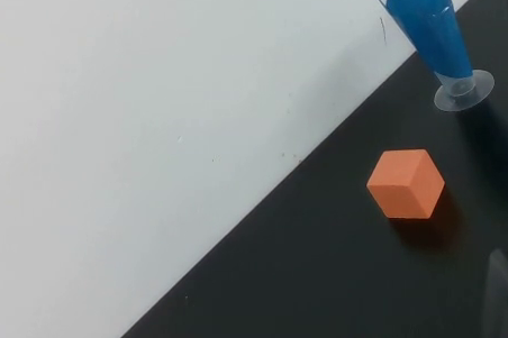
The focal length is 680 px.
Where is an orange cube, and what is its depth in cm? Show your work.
Position in the image: (407, 183)
Opposite edges: (366, 184), (444, 184)
Span in the image = 444 - 366 = 78 px
Real span ~ 6.2 cm
Distance from the camera = focal length * real span / span in the image = 680 * 6.2 / 78 = 54.1 cm
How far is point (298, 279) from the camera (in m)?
0.539
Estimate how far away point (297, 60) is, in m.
0.652
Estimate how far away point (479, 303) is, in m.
0.428
